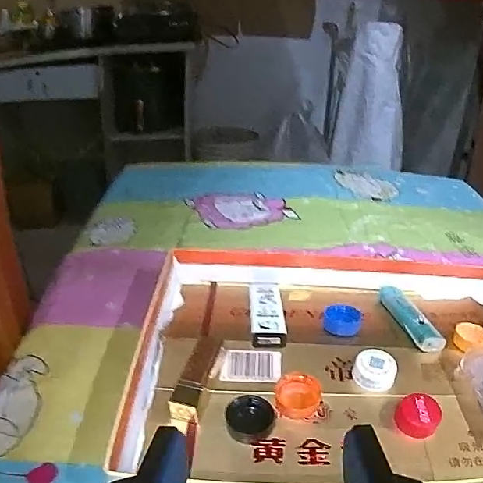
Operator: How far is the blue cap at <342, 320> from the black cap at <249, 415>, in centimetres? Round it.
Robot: 13 centimetres
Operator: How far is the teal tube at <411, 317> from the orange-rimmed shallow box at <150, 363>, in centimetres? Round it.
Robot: 20 centimetres
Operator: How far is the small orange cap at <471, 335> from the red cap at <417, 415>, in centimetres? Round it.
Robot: 10 centimetres
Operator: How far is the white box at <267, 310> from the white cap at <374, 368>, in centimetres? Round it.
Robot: 10 centimetres
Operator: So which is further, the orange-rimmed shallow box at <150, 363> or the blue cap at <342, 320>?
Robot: the blue cap
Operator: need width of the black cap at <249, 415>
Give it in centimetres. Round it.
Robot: 3 centimetres
